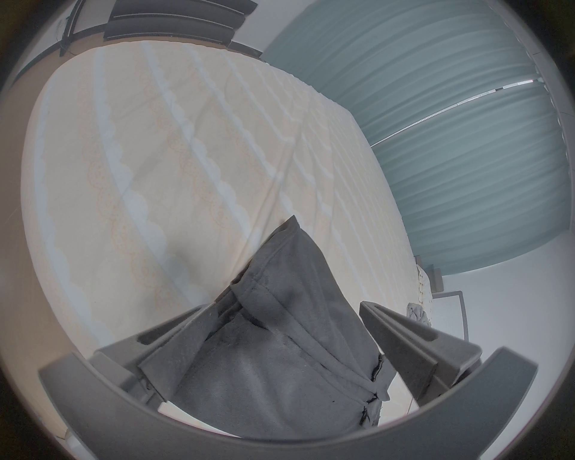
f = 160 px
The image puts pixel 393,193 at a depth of 135.7 centimetres.
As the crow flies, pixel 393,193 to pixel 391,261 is 119.3 centimetres.
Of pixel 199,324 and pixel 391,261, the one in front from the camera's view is pixel 199,324.
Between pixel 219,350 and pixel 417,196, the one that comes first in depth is pixel 219,350.
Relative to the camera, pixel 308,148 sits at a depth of 28.3 centimetres.
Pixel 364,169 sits 56.2 centimetres from the camera.
